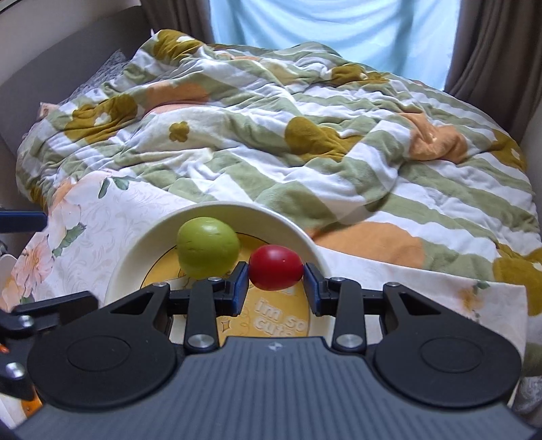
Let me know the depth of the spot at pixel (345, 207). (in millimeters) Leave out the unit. 437
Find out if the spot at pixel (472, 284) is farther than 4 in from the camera yes
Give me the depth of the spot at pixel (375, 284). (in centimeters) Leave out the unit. 22
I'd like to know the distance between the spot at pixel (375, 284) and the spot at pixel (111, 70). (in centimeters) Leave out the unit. 142
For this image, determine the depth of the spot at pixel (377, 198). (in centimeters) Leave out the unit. 47
